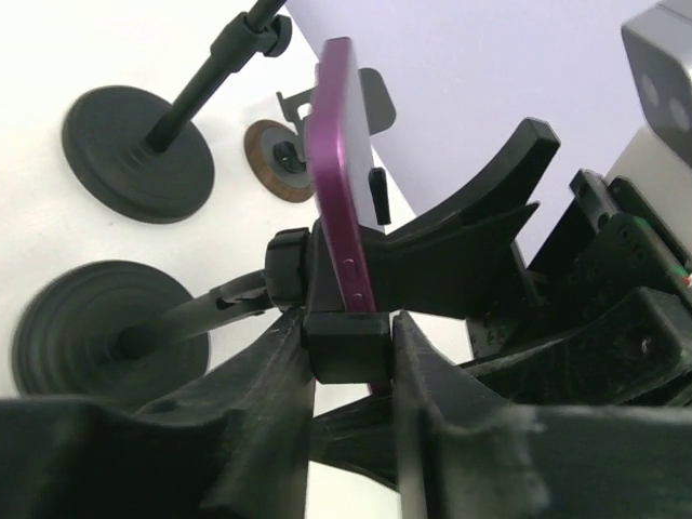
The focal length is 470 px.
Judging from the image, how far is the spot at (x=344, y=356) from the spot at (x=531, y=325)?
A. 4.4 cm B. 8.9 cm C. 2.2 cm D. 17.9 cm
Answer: B
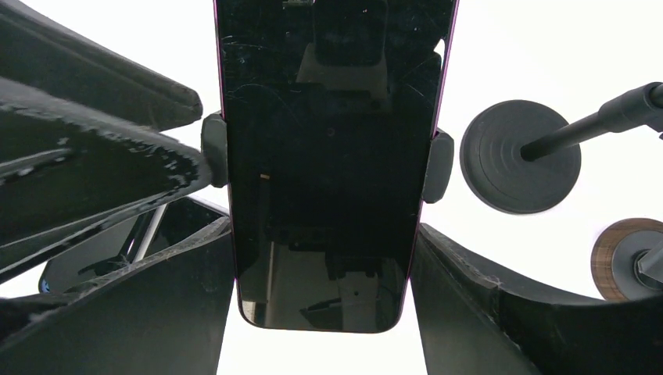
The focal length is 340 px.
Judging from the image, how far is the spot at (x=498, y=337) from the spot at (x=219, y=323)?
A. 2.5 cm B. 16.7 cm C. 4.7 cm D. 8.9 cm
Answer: D
